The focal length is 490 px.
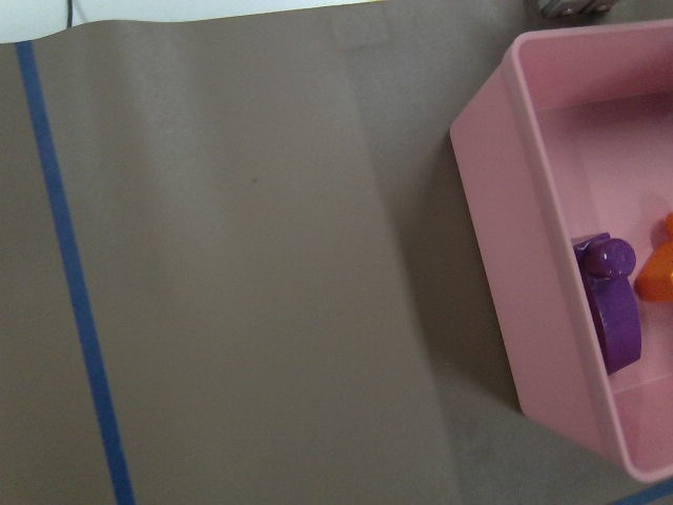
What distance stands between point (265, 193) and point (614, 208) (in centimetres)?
26.5

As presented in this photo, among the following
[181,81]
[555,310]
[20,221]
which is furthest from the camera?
[181,81]

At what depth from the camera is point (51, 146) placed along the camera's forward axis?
301 millimetres

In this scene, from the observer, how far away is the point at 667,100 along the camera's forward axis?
39.9cm

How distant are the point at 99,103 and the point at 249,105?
0.094 meters

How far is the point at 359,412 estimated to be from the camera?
32.0 cm

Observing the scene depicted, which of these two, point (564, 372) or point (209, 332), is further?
point (209, 332)

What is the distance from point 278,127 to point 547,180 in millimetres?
175

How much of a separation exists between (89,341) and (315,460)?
0.157 meters

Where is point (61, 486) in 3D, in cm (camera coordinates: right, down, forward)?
(-15.9, 13.4, 28.1)

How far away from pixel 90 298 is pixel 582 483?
0.353m

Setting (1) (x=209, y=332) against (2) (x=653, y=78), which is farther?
(2) (x=653, y=78)

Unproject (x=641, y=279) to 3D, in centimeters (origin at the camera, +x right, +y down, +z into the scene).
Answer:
(22.8, 1.8, 36.5)

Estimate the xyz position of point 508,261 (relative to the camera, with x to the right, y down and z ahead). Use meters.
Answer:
(0.109, 0.004, 0.312)

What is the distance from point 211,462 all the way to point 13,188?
205 millimetres

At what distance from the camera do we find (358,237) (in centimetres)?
33.4

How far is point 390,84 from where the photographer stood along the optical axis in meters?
0.352

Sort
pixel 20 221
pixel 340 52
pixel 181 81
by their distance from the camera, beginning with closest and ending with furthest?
1. pixel 20 221
2. pixel 181 81
3. pixel 340 52

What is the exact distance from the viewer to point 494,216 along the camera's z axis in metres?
0.315

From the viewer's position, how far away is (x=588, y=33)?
0.269m

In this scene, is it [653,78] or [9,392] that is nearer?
[9,392]

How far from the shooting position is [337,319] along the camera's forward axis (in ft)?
1.063

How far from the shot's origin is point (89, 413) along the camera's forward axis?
0.288 m
